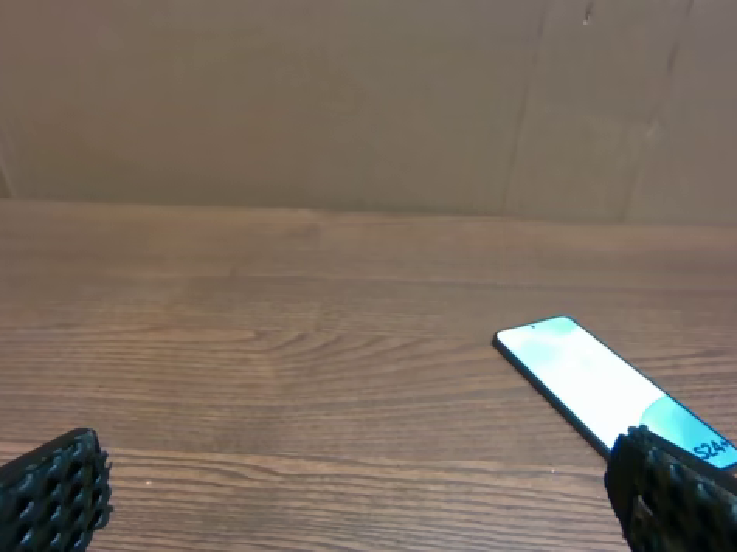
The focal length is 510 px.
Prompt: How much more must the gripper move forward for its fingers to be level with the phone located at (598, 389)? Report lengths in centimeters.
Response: 20.3 cm.

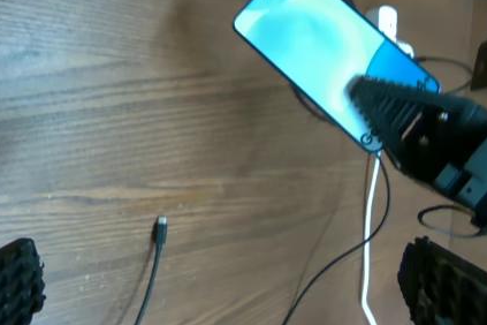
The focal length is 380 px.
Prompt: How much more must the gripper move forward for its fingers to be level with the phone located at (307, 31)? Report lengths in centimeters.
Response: 23.0 cm.

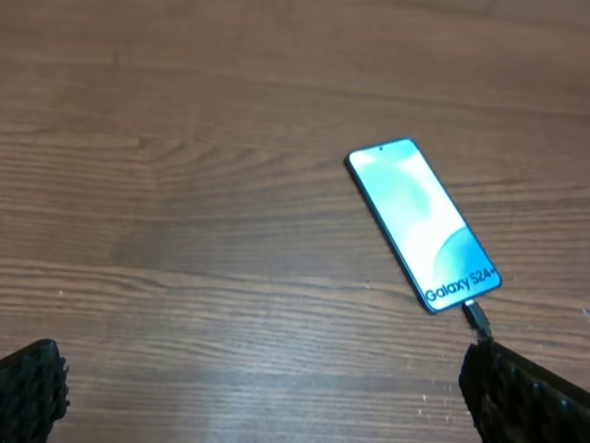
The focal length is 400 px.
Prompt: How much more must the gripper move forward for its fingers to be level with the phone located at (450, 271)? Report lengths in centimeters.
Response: 20.5 cm.

